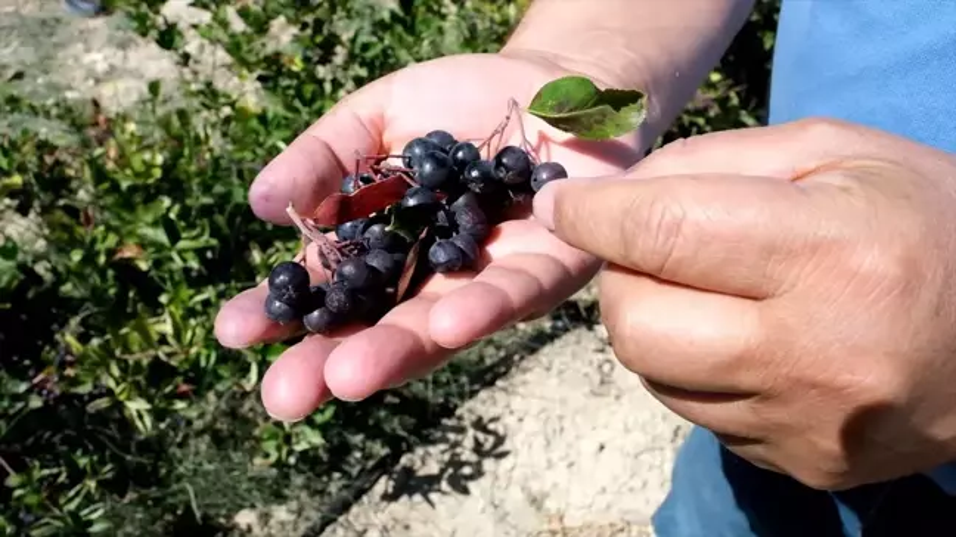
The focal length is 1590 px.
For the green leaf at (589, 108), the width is 19 millimeters.
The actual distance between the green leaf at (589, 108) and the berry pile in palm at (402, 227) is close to 74 millimeters.
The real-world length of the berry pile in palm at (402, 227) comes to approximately 104 millimeters.
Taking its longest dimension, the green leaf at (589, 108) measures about 38 millimeters.
